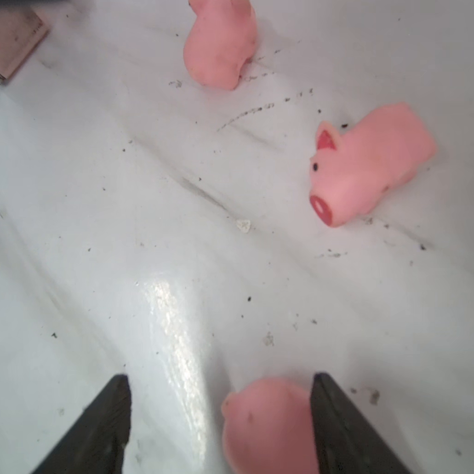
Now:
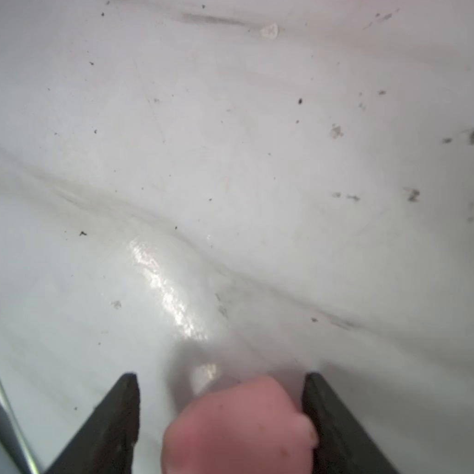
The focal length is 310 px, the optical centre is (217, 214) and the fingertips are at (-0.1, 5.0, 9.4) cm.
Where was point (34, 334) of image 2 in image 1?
out of view
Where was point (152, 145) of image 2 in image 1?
[127, 283]
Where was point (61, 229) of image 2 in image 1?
[39, 324]
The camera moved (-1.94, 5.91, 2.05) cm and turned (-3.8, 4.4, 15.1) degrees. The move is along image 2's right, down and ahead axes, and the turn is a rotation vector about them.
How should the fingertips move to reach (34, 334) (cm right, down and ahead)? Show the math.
Match in image 1: out of view, so can't triangulate
Estimated depth ≈ 13.0 cm
Right of the camera ≈ -7.7 cm
Down from the camera ≈ 4.7 cm
Offset = (right, down, depth) - fingertips = (-7.7, 4.7, 13.0) - (-0.1, 5.0, 9.4) = (-7.6, -0.3, 3.6) cm
If I closed now, would that point be between the fingertips? no
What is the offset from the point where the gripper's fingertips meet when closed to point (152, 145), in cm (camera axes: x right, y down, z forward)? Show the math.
Match in image 1: (127, 283)
Lens distortion: small
Corrected for the turn = (127, 283) rotated by (3.8, -4.4, -15.1) degrees = (121, 288)
Parallax in y = 288 - 145 = 143 px
Pixels from centre = 288 - 214 = 74 px
Depth = (focal length · move down - pixels from centre · move ahead) / parallax = (310 · 5.91 - 74 · 2.05) / 143 = (1832.1 - 151.7) / 143 = 1680.4 / 143 = 11.8 cm
Right of the camera ≈ -2.4 cm
Down from the camera ≈ -2.4 cm
Offset = (right, down, depth) - fingertips = (-2.4, -2.4, 11.8) - (-0.1, 5.0, 9.4) = (-2.3, -7.4, 2.4) cm
If I closed now, would that point be between the fingertips? no
